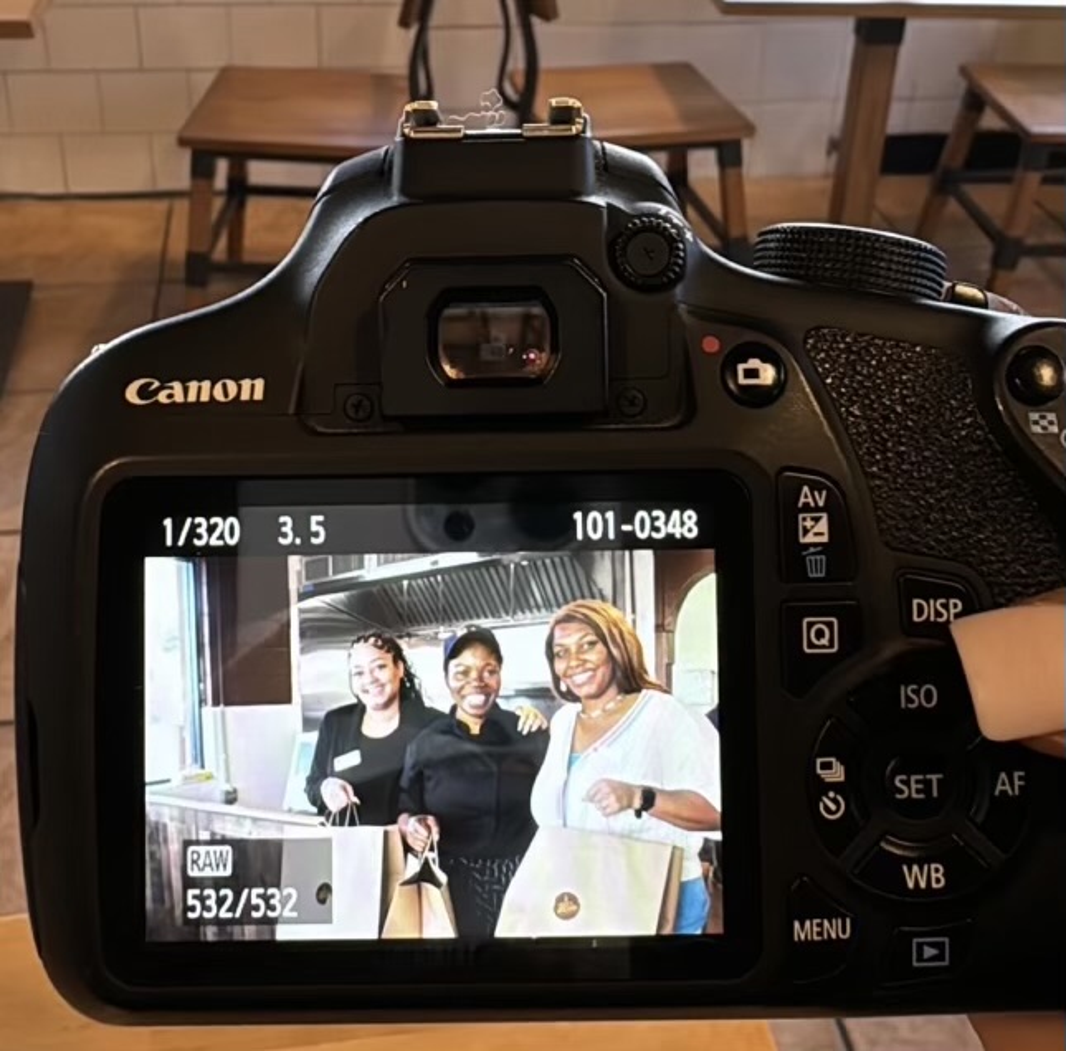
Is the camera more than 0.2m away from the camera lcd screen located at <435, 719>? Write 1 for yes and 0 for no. 1
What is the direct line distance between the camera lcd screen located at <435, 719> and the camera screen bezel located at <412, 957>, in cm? Approximately 2.6cm
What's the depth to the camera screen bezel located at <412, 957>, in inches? Approximately 10.1in
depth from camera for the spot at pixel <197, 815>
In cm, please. Approximately 25.5cm
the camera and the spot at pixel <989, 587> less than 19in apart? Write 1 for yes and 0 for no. 1
